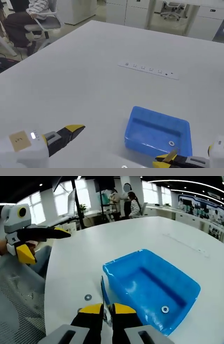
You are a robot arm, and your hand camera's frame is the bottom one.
Q: How far off is the single washer at pixel x=165, y=309 from whoever took this picture?
A: 13.5 cm
Q: In terms of distance from the camera, does point x=176, y=201 exceed point x=107, y=338?
A: Yes
Q: distance from camera to point x=122, y=293?
A: 14.8 cm
Q: Check if point x=90, y=254 is closer to camera than point x=140, y=292.
A: No
Q: Point x=86, y=262 is further than point x=140, y=302 by how much?
A: 12.9 cm
Q: Distance of the single washer at pixel x=165, y=309 relative to point x=140, y=292?
A: 6.6 cm
Q: Report the point-to-point distance between point x=86, y=262 and point x=122, y=293.
A: 18.0 cm
Q: Say how far point x=176, y=201 is from point x=107, y=338.
A: 753.1 cm
